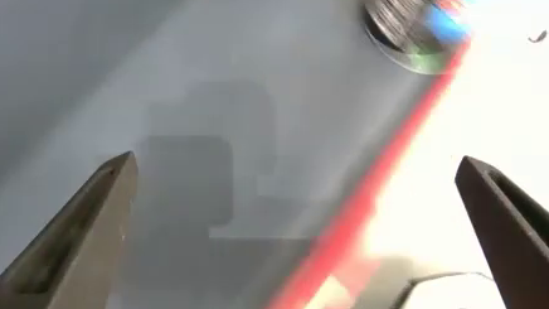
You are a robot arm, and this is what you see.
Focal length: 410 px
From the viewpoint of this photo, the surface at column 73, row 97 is 23.0 centimeters away.
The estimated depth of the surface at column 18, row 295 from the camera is 7.3 centimeters.
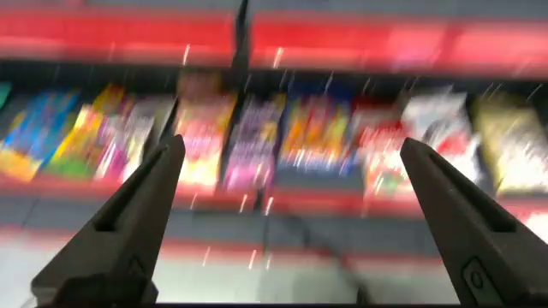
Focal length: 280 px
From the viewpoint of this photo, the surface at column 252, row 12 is 26.6 centimeters away.
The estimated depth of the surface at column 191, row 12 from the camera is 27.0 centimeters.
